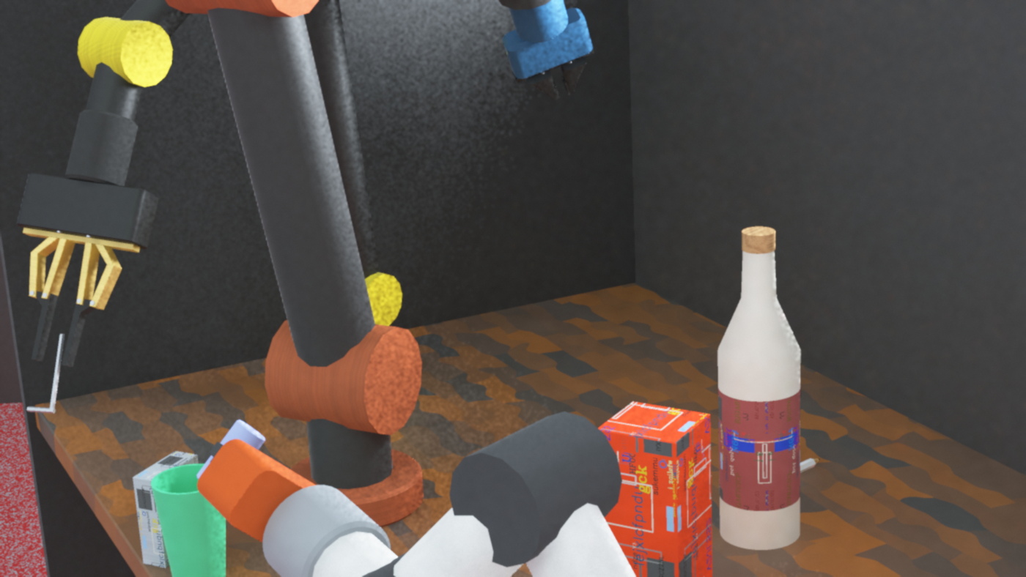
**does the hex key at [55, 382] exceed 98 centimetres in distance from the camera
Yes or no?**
Yes.

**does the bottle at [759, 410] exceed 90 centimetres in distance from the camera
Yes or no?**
Yes.

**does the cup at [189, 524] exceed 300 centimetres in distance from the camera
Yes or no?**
No.

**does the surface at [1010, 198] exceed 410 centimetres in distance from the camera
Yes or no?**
No.

